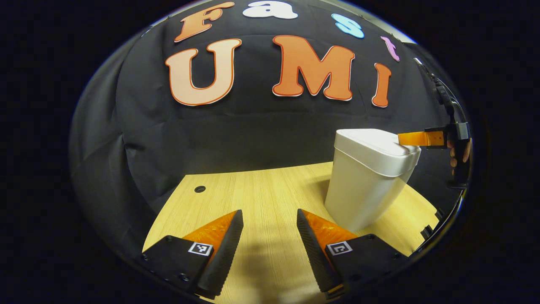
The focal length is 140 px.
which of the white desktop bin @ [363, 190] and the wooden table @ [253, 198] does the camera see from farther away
wooden table

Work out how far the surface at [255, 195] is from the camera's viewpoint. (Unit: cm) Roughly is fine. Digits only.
54

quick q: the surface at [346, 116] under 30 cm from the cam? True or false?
false

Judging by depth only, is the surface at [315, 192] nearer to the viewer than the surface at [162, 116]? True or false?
false

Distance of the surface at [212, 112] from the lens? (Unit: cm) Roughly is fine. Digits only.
45

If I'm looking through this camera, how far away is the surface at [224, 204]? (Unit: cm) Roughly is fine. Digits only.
49

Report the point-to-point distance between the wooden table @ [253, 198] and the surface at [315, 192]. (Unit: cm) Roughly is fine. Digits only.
27

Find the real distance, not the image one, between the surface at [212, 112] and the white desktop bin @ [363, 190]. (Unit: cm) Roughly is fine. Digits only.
54

